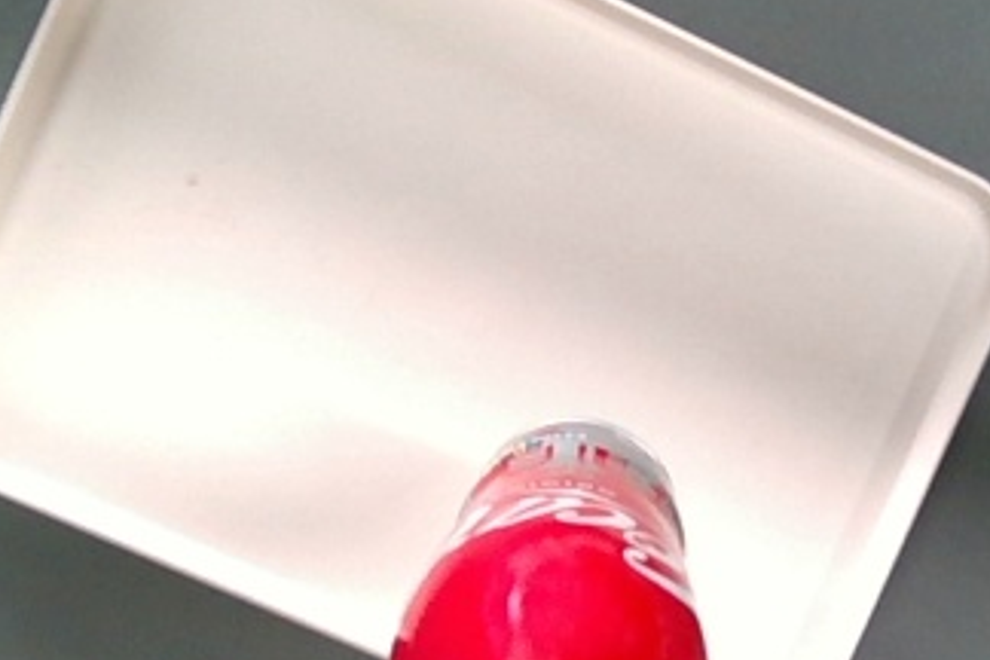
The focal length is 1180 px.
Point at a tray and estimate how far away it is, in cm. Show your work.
Pixel: (346, 197)
Edge pixels: (4, 105), (916, 512)
Span in pixels = sqrt((916 - 4)^2 + (512 - 105)^2) = 999 px
Real span: about 39.0 cm
Distance from the camera = focal length * real span / span in pixels = 1180 * 39.0 / 999 = 46.1 cm
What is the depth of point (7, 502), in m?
0.45
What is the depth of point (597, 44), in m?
0.47
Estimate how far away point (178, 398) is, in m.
0.46
